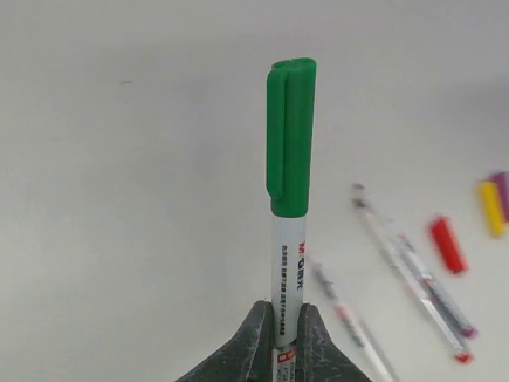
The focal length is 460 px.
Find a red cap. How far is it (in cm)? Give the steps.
Location: (441, 233)
Endpoints: (436, 219), (457, 273)
Apparent size = sqrt((457 - 436)^2 + (273 - 219)^2) = 58 px
Real size ≈ 4.1 cm
Distance = focal length * real size / apparent size = 460 * 4.1 / 58 = 32.5 cm
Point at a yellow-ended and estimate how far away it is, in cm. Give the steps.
Location: (488, 188)
Endpoints: (486, 182), (499, 235)
Apparent size = sqrt((499 - 486)^2 + (235 - 182)^2) = 55 px
Real size ≈ 4.2 cm
Distance = focal length * real size / apparent size = 460 * 4.2 / 55 = 35.1 cm
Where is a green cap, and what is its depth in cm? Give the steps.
Location: (290, 82)
Endpoints: (291, 60), (291, 217)
Apparent size = 217 - 60 = 157 px
Real size ≈ 4.1 cm
Distance = focal length * real size / apparent size = 460 * 4.1 / 157 = 12.0 cm
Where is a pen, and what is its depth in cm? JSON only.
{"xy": [360, 334], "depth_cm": 28.6}
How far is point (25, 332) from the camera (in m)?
0.22
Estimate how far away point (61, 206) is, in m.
0.23
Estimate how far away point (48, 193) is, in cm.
23.3
